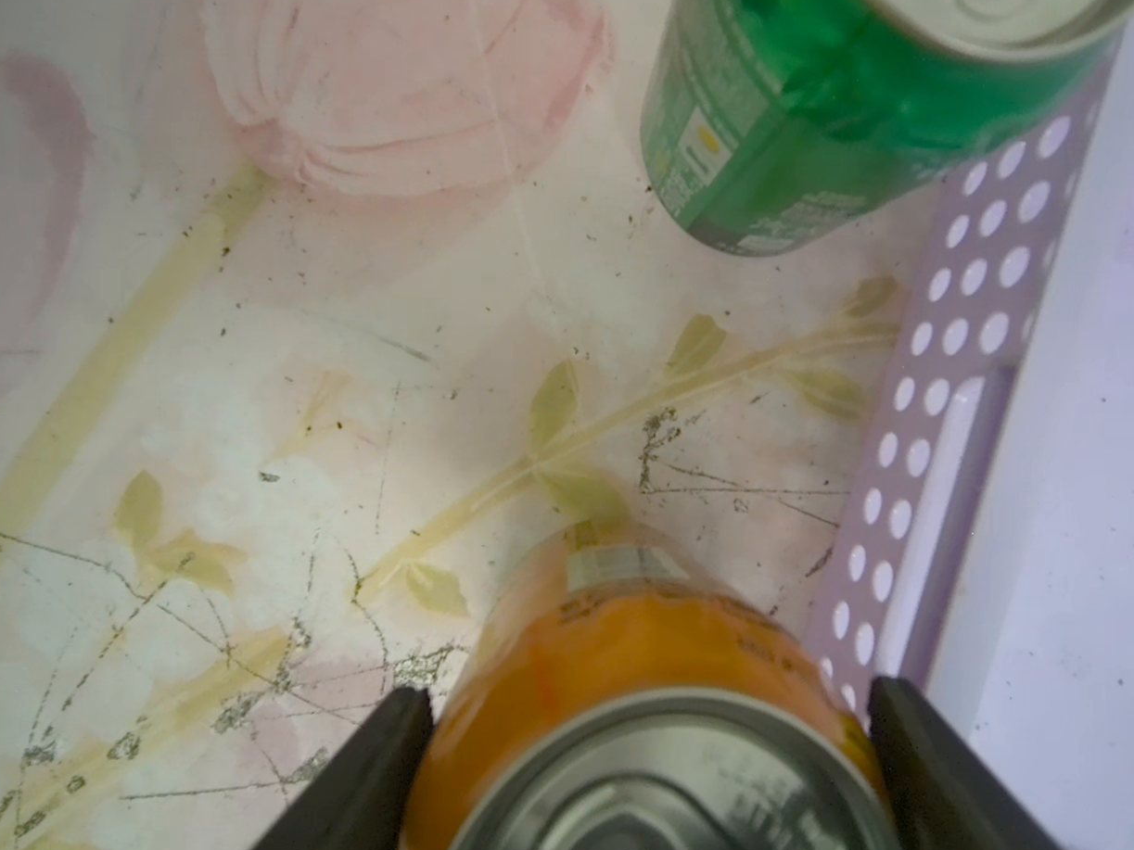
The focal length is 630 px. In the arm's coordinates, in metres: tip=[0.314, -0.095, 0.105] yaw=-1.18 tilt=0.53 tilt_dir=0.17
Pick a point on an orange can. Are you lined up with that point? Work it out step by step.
Orange can: at (650, 780)
Where the gripper would land: (648, 720)
Error right in the image ≈ -0.004 m
Error up in the image ≈ 0.007 m, ignoring height (the point only appears below the landing spot because of the viewpoint)
Image right, in the arm's axes = (cos(yaw), sin(yaw)) = (cos(-1.18), sin(-1.18)) = (0.381, -0.925)
Image up, in the arm's axes = (-sin(yaw), cos(yaw)) = (0.925, 0.381)
Move = error right × image right + error up × image up = -0.004 × (0.381, -0.925) + 0.007 × (0.925, 0.381) = (0.005, 0.006) m
New position = tip + move = (0.314, -0.095) + (0.005, 0.006) = (0.319, -0.089) m
Length of the move = √(0.005² + 0.006²) = 0.008 m
Lined up (within 0.02 m)? 0.008 < 0.02, so yes
